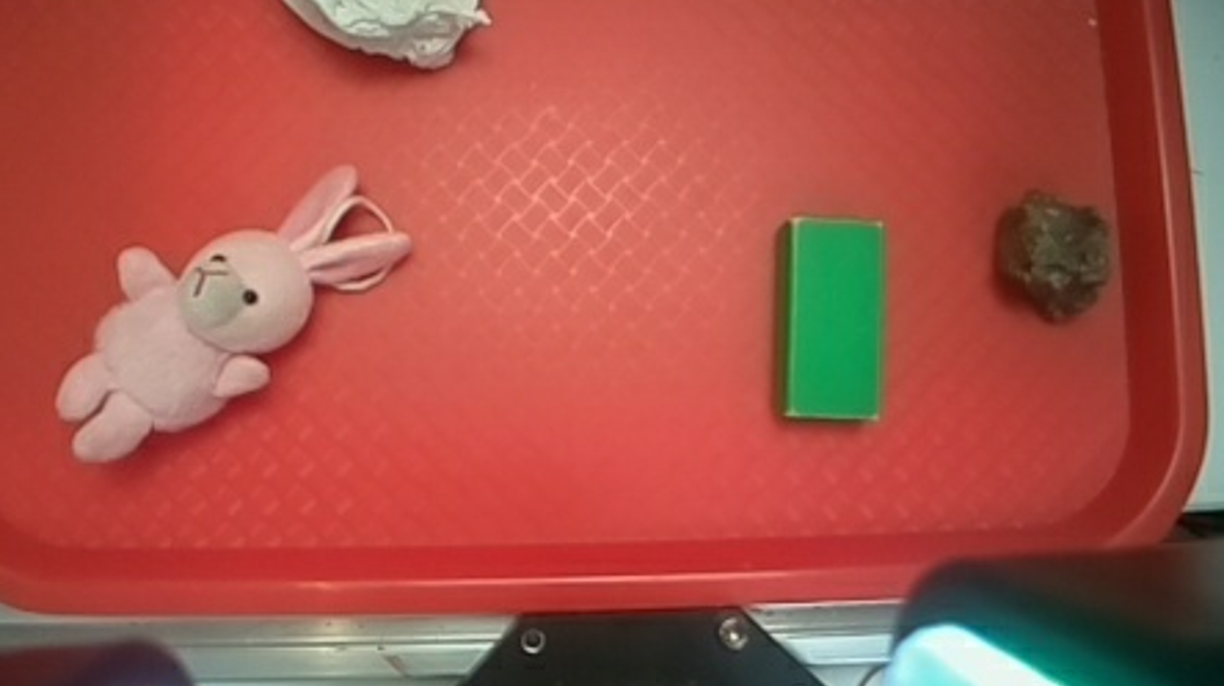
Need to know how long the block at (833, 315) is before moving on. Round it.
The estimated length of the block at (833, 315) is 6 centimeters.
gripper aperture needed for the stone at (1057, 257)? Round it.
A gripper closing on the stone at (1057, 257) needs an opening of about 4 centimeters.
How much is the width of the block at (833, 315)? Round it.
The breadth of the block at (833, 315) is about 3 centimeters.
How far into the scene is the block at (833, 315), counting from the camera? Round it.
The distance between the lens and the block at (833, 315) is 28 centimeters.
